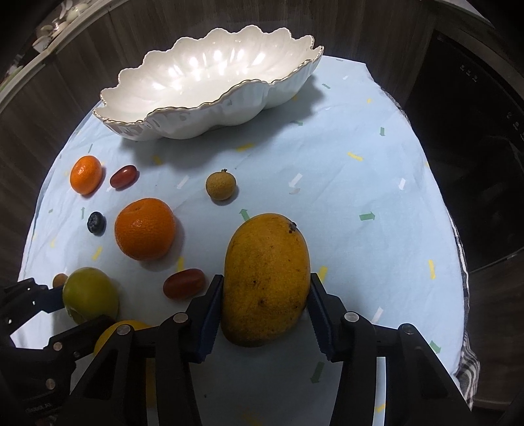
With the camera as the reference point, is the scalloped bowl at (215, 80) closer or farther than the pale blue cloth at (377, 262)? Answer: farther
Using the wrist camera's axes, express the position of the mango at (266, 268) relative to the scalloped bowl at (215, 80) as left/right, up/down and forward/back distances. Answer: 73 mm to the right, 233 mm down, 137 mm back
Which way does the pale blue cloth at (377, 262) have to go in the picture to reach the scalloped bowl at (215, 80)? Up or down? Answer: up
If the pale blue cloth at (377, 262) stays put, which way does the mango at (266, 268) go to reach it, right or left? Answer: right
